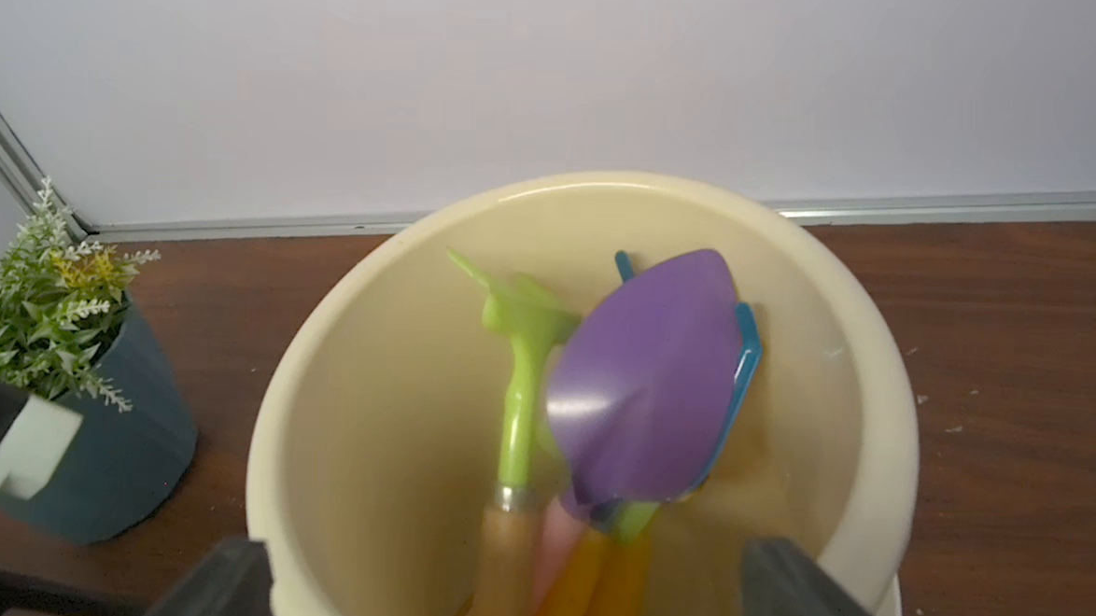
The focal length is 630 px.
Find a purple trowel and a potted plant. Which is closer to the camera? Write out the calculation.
Purple trowel: at (648, 385), depth ≈ 26.2 cm
Potted plant: at (50, 330), depth ≈ 36.8 cm
Compare the depths: 26.2 < 36.8
Closer to the camera: purple trowel
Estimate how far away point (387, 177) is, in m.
0.617
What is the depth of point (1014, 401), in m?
0.367
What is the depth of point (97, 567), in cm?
42.7
